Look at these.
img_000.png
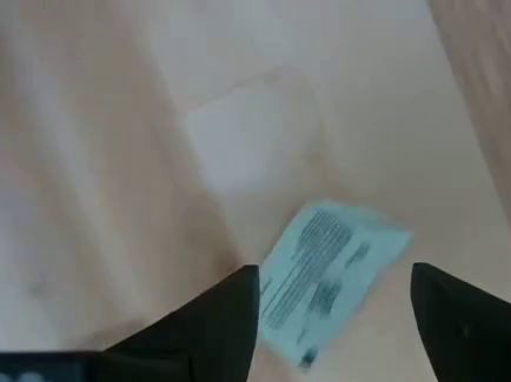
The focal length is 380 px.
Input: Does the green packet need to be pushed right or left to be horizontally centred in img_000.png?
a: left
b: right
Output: a
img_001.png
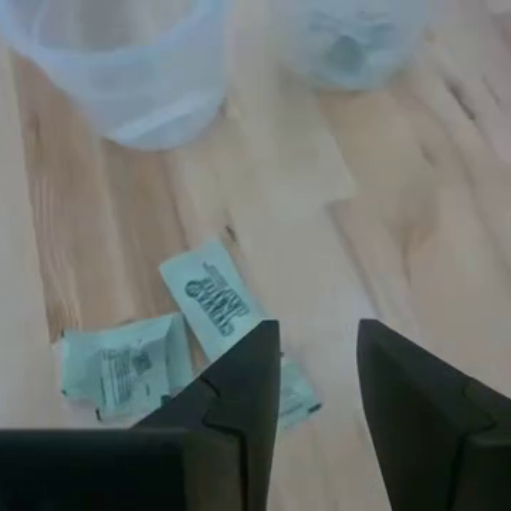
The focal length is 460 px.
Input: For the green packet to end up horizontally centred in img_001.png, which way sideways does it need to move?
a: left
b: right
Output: b
